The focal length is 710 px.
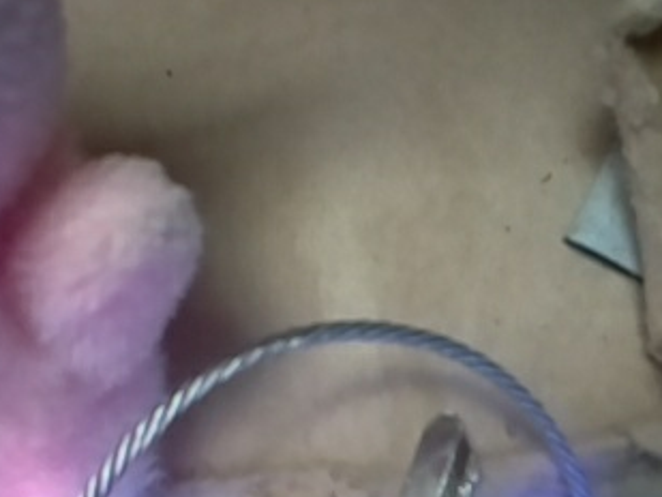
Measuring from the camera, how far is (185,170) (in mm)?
75

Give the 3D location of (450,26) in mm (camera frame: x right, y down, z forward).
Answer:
(13, -24, 79)

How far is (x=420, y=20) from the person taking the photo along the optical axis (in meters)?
0.08

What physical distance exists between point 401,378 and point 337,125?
27mm

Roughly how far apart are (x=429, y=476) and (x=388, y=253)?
22 mm

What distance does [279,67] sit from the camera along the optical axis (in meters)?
0.08

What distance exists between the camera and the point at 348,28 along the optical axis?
0.08 m

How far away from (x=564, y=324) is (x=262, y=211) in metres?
0.03

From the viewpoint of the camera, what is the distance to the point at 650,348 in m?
0.07

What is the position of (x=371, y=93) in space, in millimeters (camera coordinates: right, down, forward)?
(4, -16, 77)

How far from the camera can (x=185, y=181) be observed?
7.5 centimetres

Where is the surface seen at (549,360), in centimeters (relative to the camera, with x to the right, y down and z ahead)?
(2.1, 1.1, 6.8)

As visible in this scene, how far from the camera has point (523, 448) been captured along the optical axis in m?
0.07

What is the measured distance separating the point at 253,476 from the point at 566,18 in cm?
5.8

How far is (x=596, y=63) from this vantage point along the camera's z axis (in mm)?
77

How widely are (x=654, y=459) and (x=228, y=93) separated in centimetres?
5.6

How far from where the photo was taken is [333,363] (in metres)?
0.07
